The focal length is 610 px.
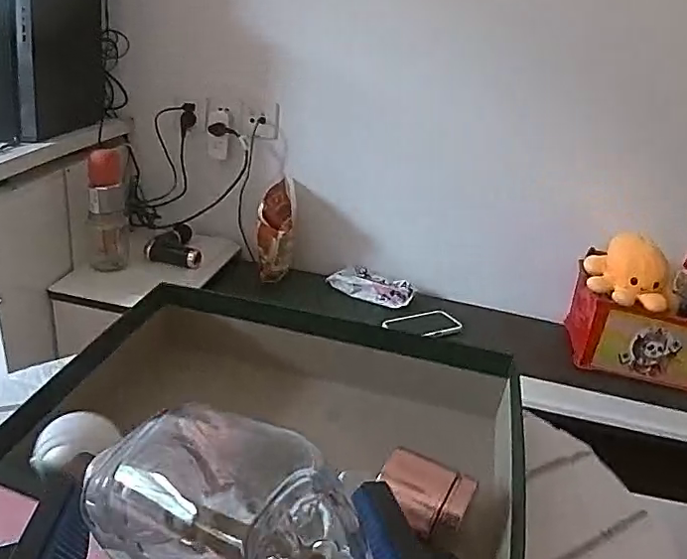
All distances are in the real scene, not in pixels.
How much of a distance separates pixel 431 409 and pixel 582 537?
0.150 metres

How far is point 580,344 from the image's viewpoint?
120.6cm

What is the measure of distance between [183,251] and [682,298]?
3.607 feet

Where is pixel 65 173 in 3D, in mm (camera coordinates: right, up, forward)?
(-559, 229, 1151)

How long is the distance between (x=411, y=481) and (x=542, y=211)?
1.101m

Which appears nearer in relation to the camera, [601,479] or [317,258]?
[601,479]

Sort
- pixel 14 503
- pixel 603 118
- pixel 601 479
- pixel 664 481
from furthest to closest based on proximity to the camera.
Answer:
pixel 603 118
pixel 664 481
pixel 601 479
pixel 14 503

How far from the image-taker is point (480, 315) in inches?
52.84

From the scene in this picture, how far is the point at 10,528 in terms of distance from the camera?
0.876ft

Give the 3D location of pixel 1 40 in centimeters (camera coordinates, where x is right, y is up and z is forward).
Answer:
(-64.8, 50.0, 101.6)

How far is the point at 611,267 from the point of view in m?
1.152

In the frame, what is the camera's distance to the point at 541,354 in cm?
121.7

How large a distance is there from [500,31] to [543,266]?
20.36 inches

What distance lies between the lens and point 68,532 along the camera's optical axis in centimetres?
8.8

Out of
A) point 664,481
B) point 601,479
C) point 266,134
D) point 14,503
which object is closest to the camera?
point 14,503

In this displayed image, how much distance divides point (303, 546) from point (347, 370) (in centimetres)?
35.7

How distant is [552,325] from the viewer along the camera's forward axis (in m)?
1.356

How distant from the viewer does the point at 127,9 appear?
1291mm

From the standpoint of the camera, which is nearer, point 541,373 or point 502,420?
point 502,420

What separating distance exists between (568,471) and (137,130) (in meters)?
1.285

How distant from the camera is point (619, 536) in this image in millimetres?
341

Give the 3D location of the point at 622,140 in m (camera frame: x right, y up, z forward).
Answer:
(0.616, 0.306, 1.213)

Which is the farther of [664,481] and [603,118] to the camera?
[603,118]
